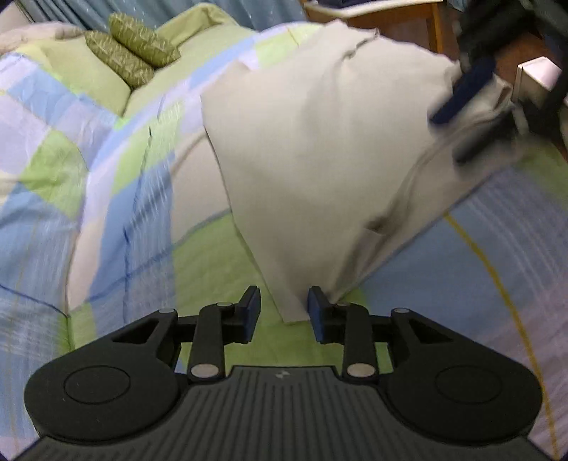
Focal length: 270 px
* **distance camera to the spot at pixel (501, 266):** 10.8 centimeters.
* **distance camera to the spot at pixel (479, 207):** 13.0 centimeters.
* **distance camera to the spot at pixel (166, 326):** 8.0 centimeters.
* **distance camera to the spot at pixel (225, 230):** 21.3 centimeters.
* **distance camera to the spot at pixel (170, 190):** 28.4 centimeters.
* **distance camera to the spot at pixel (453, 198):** 14.0 centimeters.
